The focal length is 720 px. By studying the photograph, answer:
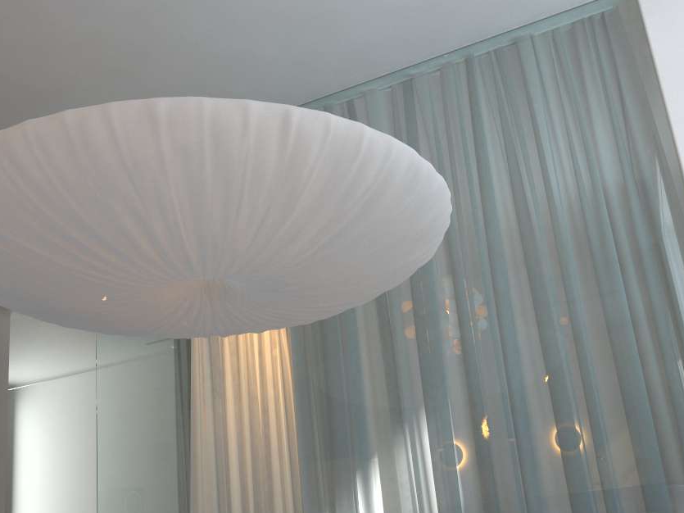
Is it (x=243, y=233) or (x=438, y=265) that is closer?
(x=243, y=233)

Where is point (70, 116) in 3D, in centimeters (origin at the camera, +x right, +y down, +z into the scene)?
(-54, -28, 148)

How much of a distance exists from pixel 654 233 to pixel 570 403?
0.72 meters

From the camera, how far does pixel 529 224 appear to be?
9.74ft

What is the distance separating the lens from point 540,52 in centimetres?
317

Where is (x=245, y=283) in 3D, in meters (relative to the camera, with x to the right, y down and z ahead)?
(-0.27, 0.08, 2.05)

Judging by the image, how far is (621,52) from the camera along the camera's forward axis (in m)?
3.02

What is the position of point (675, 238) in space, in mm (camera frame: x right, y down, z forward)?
(1248, -65, 2712)

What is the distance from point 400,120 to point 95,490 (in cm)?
597

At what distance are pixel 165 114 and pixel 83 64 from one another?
194 centimetres

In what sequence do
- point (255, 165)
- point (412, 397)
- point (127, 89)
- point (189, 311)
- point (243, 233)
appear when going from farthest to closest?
point (127, 89)
point (412, 397)
point (189, 311)
point (243, 233)
point (255, 165)

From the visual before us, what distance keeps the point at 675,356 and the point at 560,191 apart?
79 cm

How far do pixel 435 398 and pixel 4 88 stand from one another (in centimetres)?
232

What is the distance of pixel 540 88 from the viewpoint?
3124mm

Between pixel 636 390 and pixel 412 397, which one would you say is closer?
pixel 636 390

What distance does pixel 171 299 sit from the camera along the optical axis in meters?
2.14

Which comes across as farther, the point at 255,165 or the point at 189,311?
the point at 189,311

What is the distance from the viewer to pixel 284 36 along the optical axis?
3.15 m

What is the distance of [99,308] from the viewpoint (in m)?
2.08

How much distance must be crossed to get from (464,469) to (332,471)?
0.57 metres

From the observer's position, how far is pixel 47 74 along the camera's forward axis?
3231 mm

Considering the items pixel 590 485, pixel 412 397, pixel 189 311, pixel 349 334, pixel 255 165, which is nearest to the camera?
pixel 255 165

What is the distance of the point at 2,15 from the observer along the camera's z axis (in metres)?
2.87
